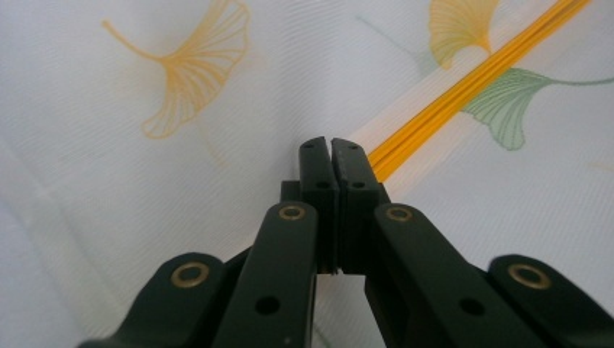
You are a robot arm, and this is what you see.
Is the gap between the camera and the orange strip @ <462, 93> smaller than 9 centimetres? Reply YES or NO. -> NO
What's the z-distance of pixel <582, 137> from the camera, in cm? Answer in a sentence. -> Seen from the camera, pixel <582, 137> lies at a depth of 13.3 centimetres.
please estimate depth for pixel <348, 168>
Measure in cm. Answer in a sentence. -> Looking through the camera, pixel <348, 168> is about 8.7 centimetres away.
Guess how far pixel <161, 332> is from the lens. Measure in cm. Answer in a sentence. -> Relative to the camera, pixel <161, 332> sits at a depth of 4.6 centimetres.
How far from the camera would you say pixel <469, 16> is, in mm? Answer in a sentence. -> Pixel <469, 16> is at a depth of 145 millimetres.
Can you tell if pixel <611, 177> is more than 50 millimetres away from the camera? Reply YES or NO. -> YES
